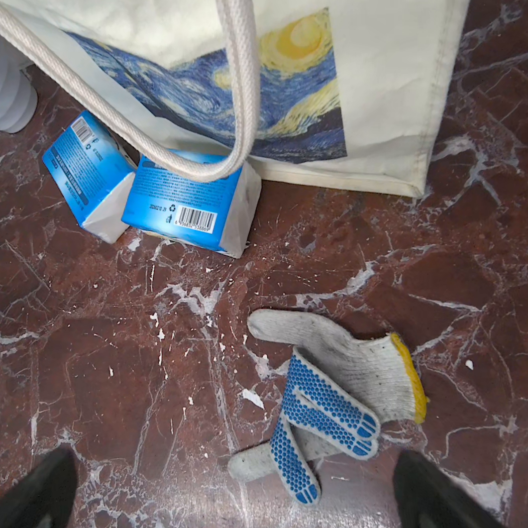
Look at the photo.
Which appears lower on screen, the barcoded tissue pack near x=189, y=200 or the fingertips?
the fingertips
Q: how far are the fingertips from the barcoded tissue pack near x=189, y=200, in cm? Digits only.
28.4
